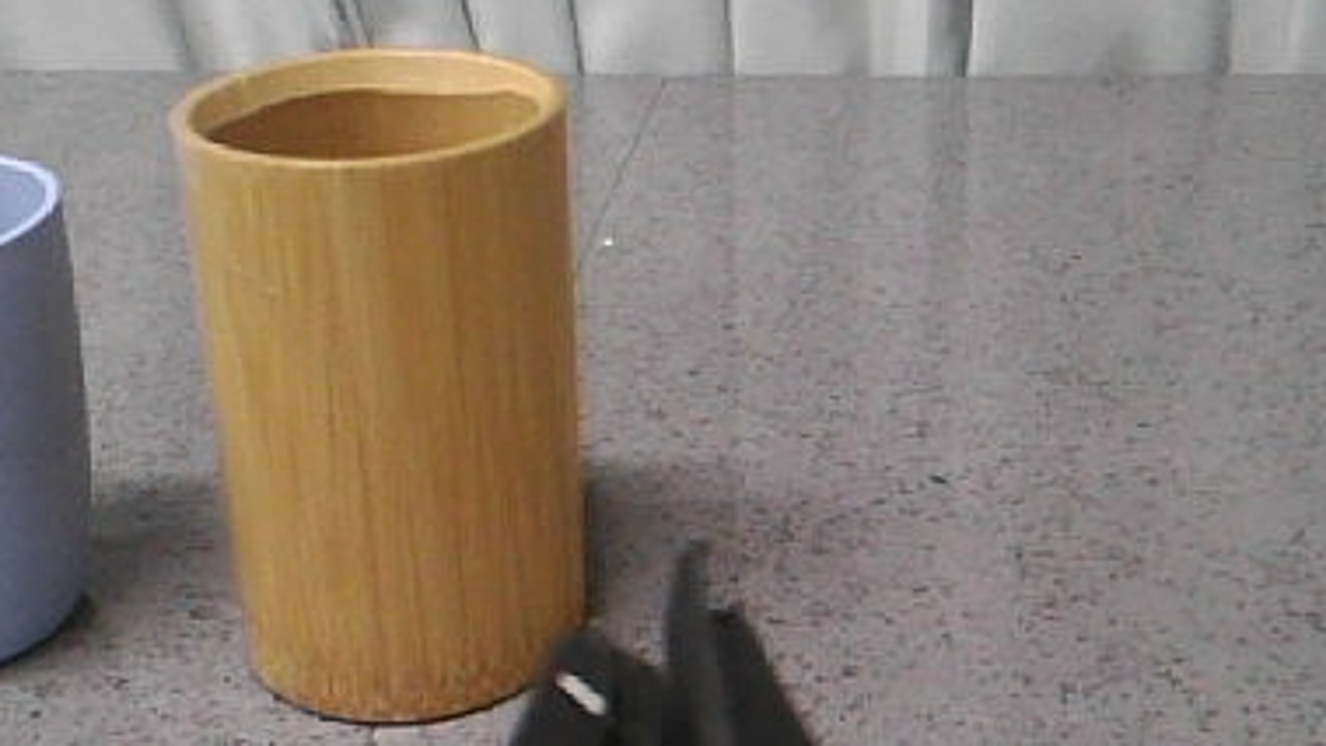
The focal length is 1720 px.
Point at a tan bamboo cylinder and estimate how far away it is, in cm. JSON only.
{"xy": [372, 190], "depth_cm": 32.7}
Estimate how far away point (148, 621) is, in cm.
41.9
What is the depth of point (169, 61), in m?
0.847
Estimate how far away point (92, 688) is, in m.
0.395
